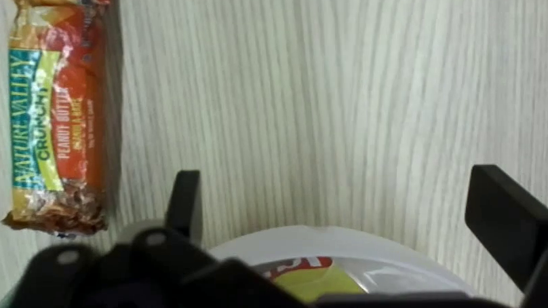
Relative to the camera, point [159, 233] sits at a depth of 11.3 cm.
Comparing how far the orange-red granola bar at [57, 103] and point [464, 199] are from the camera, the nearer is the orange-red granola bar at [57, 103].
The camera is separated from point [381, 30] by 24.6 cm.
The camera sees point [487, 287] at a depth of 28.7 cm.
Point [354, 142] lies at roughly 26.0 cm from the camera.
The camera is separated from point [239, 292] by 8.9 cm.
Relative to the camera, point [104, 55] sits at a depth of 22.9 cm.
